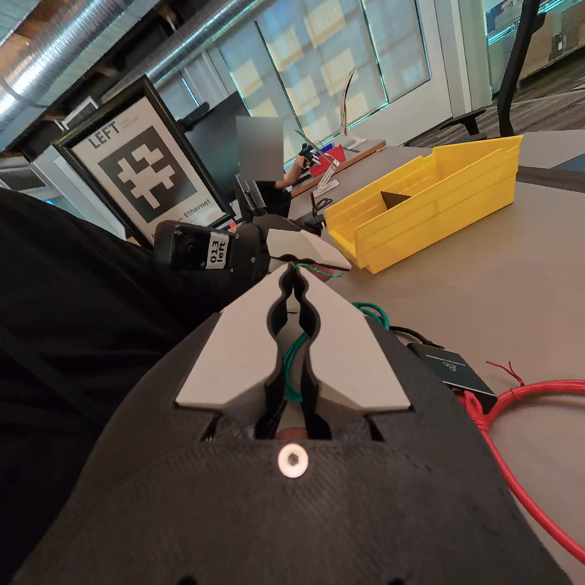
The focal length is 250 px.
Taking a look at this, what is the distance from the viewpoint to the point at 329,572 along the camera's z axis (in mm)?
37

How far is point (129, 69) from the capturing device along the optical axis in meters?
3.71

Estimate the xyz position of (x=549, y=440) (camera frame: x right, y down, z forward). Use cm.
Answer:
(18.5, 10.6, 17.7)

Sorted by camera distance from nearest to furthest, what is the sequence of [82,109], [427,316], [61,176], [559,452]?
[559,452], [427,316], [82,109], [61,176]

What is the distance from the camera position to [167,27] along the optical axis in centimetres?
351.1

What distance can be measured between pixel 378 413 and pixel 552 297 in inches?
12.62

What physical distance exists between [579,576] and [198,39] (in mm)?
5187

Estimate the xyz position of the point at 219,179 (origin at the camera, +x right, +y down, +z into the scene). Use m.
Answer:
(-1.065, -1.645, 3.568)

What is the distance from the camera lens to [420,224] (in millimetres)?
413

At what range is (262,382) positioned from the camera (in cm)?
6.9

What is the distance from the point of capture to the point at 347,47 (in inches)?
156.78

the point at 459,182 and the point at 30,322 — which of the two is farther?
the point at 459,182

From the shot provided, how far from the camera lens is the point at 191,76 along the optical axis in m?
3.97

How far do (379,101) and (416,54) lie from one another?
775mm

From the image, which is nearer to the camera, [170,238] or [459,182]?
[170,238]

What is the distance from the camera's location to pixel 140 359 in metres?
0.32

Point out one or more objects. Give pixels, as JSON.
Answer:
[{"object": "thin green twist tie", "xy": [316, 270]}]

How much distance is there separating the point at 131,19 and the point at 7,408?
396.5cm
